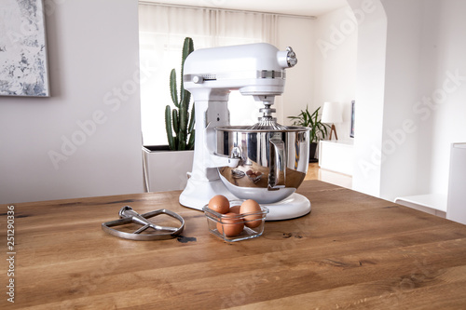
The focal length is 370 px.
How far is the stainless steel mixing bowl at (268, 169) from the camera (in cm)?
83.1
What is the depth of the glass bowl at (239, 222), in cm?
72.1
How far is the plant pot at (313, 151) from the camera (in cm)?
613.1
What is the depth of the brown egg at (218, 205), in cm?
74.9
